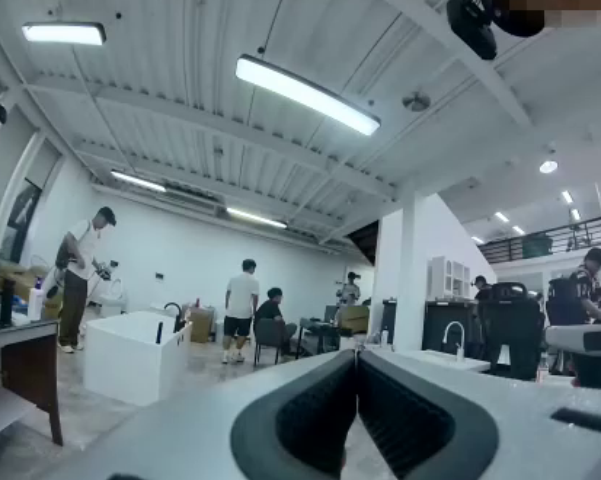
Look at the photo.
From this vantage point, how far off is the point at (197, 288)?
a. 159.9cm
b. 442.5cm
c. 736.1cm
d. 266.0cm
b.
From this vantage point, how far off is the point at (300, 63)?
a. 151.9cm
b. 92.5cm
a.
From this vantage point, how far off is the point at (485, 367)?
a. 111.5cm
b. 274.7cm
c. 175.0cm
a.
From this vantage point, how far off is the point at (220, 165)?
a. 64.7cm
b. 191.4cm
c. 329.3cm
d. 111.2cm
c.
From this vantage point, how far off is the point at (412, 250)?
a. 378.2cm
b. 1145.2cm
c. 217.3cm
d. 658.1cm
c.
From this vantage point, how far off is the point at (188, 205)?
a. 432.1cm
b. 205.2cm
a.
